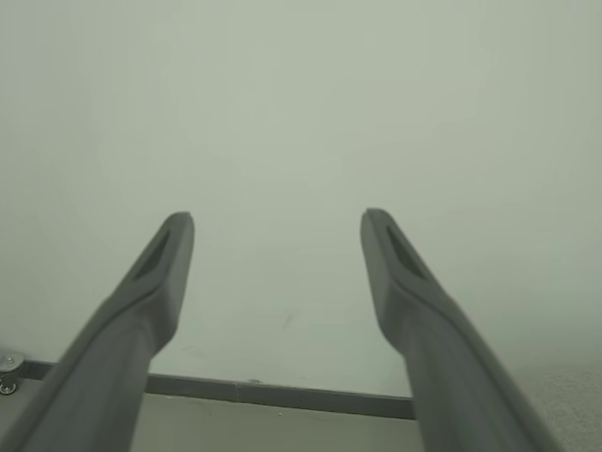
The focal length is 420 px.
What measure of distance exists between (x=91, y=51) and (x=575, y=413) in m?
0.698

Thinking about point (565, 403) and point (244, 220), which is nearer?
point (565, 403)

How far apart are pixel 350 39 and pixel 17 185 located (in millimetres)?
598

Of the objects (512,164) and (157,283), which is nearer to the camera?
(157,283)

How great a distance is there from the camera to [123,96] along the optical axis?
59.9cm

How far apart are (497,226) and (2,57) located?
783 mm

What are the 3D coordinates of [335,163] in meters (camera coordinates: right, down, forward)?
(0.048, -0.090, 0.613)

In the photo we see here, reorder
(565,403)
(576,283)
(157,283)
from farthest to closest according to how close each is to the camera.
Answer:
1. (576,283)
2. (565,403)
3. (157,283)

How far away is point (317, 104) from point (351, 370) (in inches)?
18.38

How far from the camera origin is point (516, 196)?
2.001ft

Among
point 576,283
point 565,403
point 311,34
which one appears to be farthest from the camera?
point 576,283

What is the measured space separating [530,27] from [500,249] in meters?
0.299

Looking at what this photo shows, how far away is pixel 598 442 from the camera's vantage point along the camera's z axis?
342mm

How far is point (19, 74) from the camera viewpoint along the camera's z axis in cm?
59.9

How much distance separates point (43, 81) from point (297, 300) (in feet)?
1.754

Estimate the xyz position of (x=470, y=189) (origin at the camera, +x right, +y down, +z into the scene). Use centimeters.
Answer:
(23.3, -5.2, 61.2)

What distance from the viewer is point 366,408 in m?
0.794

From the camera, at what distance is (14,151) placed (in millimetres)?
656

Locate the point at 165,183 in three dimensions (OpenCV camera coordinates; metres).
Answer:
(-0.214, -0.068, 0.652)

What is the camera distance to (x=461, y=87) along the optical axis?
1.818 ft

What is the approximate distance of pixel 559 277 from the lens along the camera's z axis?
0.657 m

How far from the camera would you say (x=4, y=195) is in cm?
69.4

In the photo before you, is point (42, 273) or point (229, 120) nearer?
point (229, 120)
